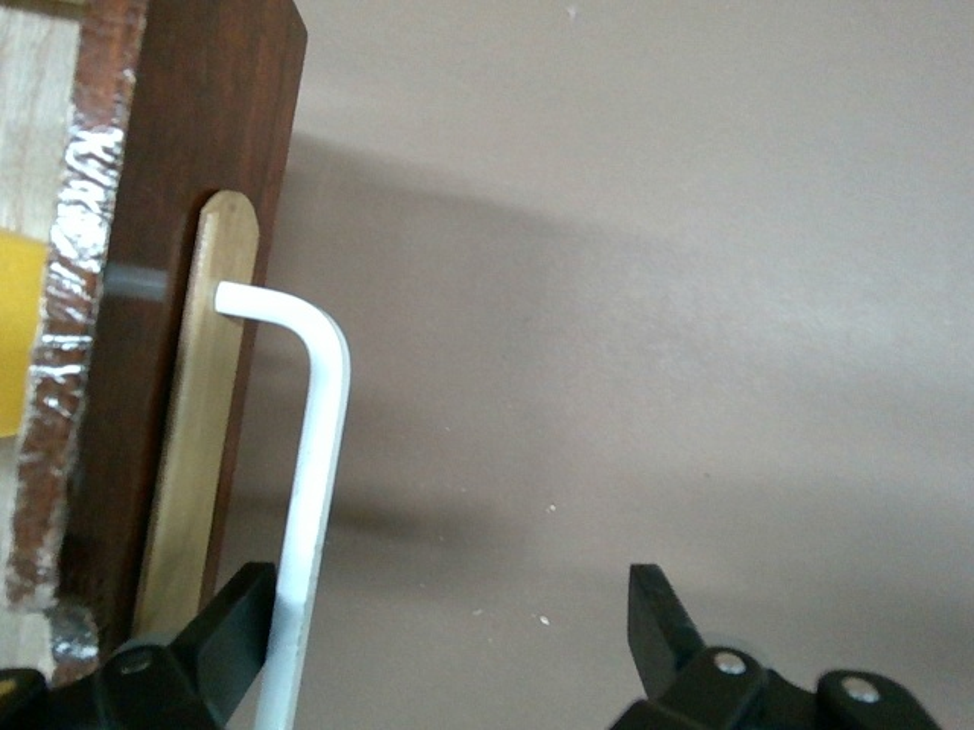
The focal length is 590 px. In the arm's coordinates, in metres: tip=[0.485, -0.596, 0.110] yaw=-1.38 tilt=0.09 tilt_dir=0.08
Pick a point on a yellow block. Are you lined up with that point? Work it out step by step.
Yellow block: pixel (22, 254)
Where the gripper would land: (468, 502)
Error right in the picture: about -0.123 m
Error up in the picture: about 0.099 m
Picture right, in the arm's axes = (cos(yaw), sin(yaw)) = (cos(-1.38), sin(-1.38)) = (0.190, -0.982)
Picture up, in the arm's axes = (-sin(yaw), cos(yaw)) = (0.982, 0.190)
Move = error right * picture right + error up * picture up = -0.123 * (0.190, -0.982) + 0.099 * (0.982, 0.190) = (0.074, 0.140) m
New position = tip + move = (0.485, -0.596) + (0.074, 0.140) = (0.559, -0.456) m
Length of the move = sqrt(0.074^2 + 0.140^2) = 0.158 m
Lined up (within 0.02 m)? 0.158 >= 0.02, so no
